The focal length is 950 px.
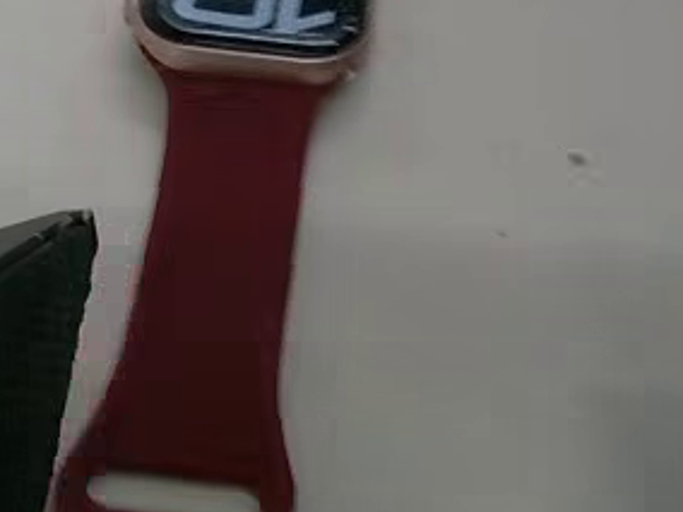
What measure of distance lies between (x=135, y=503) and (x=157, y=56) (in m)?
0.070

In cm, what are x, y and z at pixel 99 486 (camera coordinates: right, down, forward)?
(-3.0, 2.8, 11.9)

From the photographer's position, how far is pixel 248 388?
126mm

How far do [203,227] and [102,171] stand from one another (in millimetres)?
19

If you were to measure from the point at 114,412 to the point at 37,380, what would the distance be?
0.128ft

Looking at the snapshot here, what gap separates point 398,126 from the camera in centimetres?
14.8

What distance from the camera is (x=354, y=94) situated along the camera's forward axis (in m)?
0.151

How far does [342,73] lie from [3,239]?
0.235ft

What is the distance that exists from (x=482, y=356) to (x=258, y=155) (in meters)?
0.045

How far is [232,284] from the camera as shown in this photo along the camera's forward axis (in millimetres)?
133

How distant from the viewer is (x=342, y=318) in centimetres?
13.1

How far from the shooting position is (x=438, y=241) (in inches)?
5.44

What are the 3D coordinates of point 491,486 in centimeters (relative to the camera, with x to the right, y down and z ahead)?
(1.8, 2.8, 12.0)

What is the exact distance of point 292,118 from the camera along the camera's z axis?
14.8 centimetres

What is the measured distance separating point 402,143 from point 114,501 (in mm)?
66

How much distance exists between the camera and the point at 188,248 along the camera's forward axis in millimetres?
136

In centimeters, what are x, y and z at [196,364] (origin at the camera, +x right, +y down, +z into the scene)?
(-1.9, 1.4, 12.7)

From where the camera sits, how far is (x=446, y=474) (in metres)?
0.121
